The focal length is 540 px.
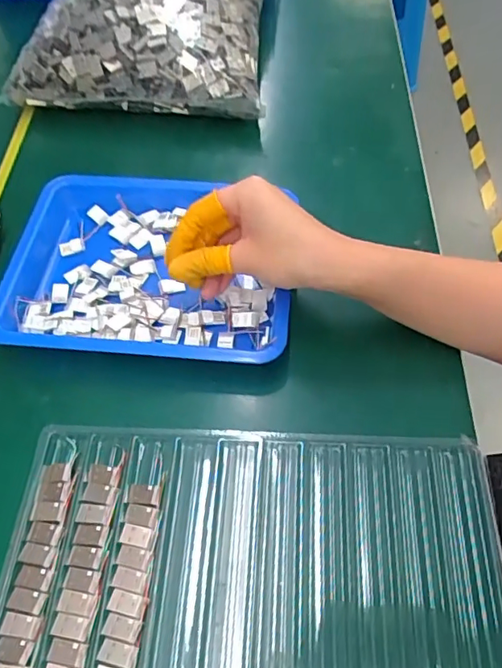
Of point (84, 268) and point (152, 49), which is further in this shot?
point (152, 49)

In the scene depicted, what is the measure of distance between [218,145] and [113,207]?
140 mm

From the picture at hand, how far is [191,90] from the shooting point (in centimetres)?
51.7

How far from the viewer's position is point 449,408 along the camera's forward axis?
1.212ft

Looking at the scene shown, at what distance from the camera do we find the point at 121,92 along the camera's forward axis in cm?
52.5

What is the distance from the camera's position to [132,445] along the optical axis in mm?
357

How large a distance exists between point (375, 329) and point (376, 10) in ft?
1.539

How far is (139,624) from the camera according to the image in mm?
294

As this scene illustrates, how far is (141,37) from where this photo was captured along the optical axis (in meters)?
0.510

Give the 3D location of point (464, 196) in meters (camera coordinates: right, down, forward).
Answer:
(0.707, -0.453, 1.768)

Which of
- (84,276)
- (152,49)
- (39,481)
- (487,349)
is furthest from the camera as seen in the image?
(152,49)

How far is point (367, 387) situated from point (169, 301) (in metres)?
0.164

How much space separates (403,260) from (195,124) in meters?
0.290

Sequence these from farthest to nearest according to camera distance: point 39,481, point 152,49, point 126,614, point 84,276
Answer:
point 152,49 → point 84,276 → point 39,481 → point 126,614

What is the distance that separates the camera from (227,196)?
1.173 feet

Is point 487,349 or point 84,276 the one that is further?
point 84,276

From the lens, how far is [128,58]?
1.685 ft

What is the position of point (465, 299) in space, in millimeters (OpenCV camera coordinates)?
(147, -23, 362)

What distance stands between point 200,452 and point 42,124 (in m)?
0.400

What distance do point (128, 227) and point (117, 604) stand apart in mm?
293

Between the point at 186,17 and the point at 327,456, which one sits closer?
the point at 327,456

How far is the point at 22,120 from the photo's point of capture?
55.5 cm

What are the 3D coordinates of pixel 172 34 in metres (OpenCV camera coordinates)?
(-0.071, -0.275, 0.509)
